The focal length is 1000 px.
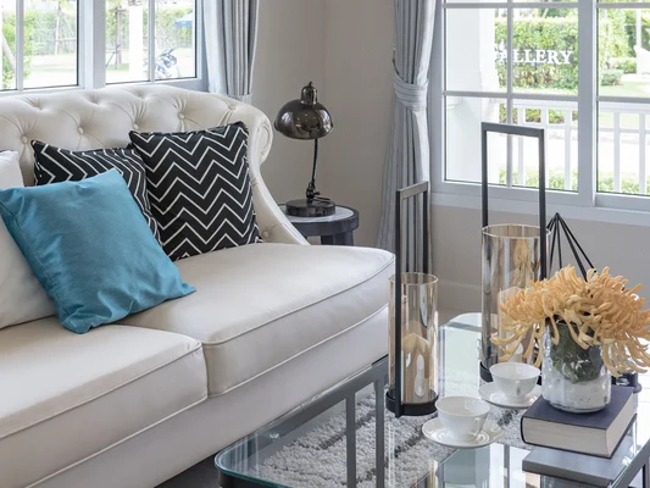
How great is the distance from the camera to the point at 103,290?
268 centimetres

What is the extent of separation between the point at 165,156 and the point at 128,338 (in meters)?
0.96

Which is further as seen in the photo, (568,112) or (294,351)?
(568,112)

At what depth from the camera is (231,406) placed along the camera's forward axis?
277 centimetres

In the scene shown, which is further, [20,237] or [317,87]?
[317,87]

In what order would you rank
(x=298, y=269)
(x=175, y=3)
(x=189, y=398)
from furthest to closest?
(x=175, y=3) → (x=298, y=269) → (x=189, y=398)

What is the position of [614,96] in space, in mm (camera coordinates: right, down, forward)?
(1262, -642, 4333)

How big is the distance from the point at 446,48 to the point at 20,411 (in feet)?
10.6

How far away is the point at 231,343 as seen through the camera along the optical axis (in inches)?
106

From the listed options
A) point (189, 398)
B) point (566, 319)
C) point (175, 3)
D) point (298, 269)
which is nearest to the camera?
point (566, 319)

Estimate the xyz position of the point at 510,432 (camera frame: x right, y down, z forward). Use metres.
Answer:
(0.40, 0.41, 2.15)

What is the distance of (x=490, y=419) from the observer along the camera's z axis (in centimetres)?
222

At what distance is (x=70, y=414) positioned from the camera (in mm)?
2216

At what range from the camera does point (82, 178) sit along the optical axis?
3013mm

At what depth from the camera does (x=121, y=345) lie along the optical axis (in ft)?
8.23

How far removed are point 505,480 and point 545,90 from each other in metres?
2.88

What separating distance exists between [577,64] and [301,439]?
9.34 ft

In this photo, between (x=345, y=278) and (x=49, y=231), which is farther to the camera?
(x=345, y=278)

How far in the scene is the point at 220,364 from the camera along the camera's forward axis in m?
2.66

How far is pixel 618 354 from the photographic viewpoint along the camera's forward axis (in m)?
2.04

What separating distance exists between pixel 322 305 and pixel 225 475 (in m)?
1.12

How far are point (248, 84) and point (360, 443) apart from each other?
2665mm

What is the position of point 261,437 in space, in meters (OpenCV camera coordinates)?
(-0.13, 0.41, 2.12)
